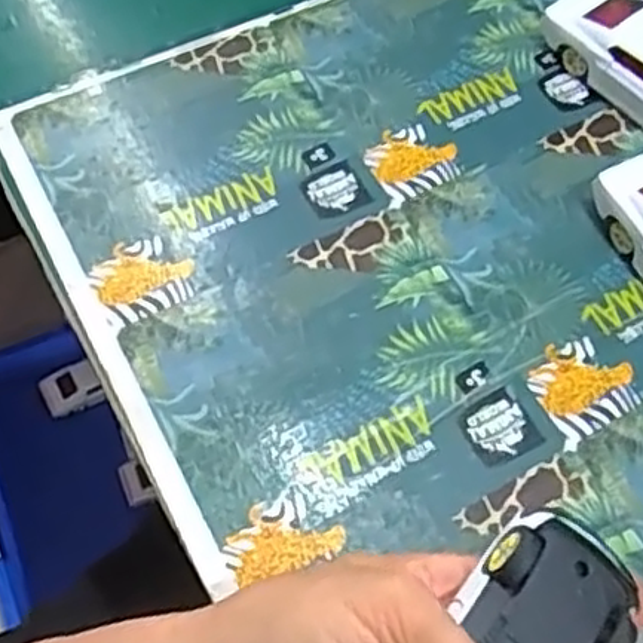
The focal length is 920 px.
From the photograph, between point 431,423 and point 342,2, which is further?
point 342,2

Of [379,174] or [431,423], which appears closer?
[431,423]

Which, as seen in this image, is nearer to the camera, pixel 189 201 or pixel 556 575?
pixel 556 575

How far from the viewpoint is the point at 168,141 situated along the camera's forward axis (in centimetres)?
45.8

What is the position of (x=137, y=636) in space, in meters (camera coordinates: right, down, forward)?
(-0.056, 0.096, 0.295)

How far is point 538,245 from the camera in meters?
0.429

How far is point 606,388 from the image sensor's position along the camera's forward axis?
39.6 centimetres

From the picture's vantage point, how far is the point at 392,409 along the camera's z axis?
1.285 feet

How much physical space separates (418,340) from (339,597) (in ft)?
0.506

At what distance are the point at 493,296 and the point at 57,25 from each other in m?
0.278

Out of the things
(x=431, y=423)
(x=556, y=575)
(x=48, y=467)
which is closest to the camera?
(x=556, y=575)

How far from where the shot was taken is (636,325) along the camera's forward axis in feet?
1.345

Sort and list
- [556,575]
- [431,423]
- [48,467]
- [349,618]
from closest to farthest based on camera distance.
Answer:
[349,618], [556,575], [431,423], [48,467]

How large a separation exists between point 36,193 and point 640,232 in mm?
284

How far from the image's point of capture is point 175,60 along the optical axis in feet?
1.591

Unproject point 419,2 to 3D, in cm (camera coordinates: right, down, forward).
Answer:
(5.5, -18.1, 50.7)

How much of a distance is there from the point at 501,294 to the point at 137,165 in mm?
188

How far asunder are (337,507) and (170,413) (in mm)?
80

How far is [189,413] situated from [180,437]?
11mm

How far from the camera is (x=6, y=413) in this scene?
45.73 inches

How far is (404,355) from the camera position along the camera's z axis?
1.322 feet

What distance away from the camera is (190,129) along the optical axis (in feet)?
1.512

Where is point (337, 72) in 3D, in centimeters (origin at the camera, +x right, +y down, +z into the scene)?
(0.9, -13.3, 48.2)
